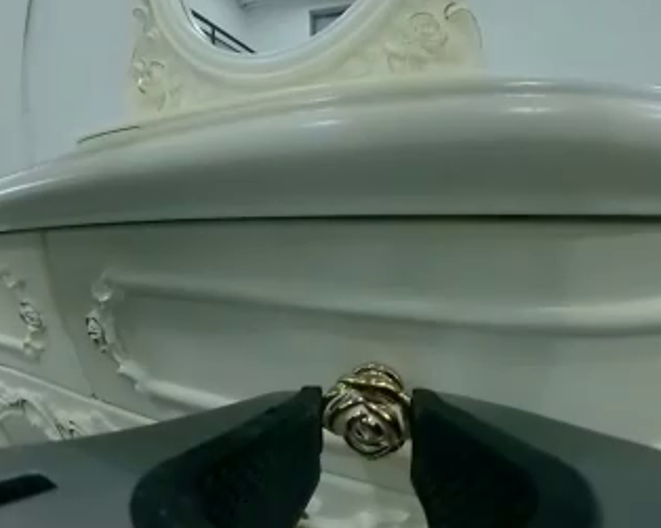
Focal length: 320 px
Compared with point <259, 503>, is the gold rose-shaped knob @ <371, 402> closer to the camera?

Nope

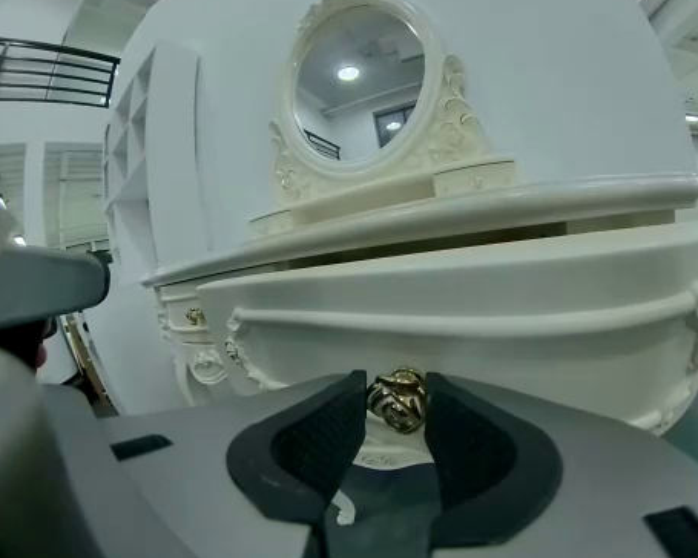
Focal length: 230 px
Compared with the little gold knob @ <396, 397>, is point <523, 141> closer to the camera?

Nope

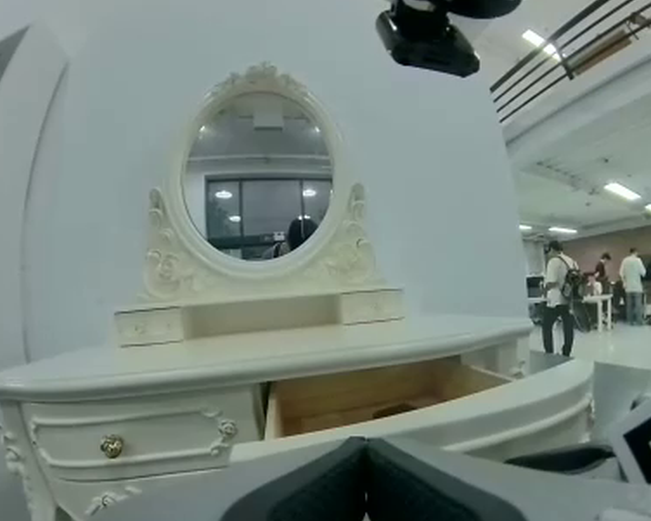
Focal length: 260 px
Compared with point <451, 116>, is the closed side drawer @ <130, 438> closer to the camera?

Yep

